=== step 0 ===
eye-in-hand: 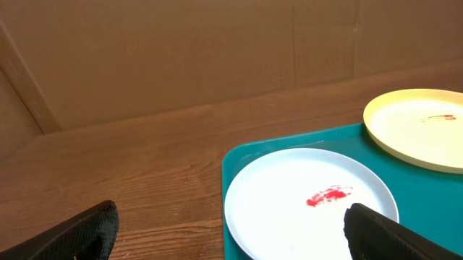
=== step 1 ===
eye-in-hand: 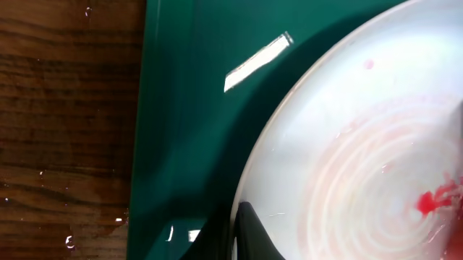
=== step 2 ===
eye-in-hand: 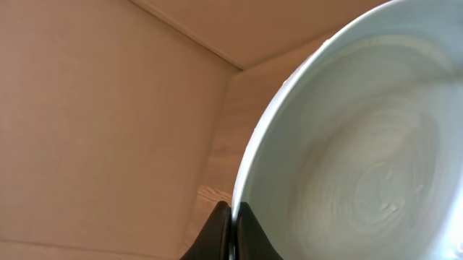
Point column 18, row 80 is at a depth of 0.53 metres.
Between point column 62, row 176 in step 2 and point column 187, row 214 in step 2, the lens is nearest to point column 62, row 176 in step 2.
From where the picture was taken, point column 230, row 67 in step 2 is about 0.79 metres away.
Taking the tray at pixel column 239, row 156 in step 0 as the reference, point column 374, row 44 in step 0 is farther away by 0.18 metres.
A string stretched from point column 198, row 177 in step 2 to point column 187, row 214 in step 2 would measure 0.12 metres.
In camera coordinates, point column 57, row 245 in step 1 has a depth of 0.09 metres.
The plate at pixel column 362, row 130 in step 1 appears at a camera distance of 0.10 metres.
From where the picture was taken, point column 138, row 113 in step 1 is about 0.09 metres away.
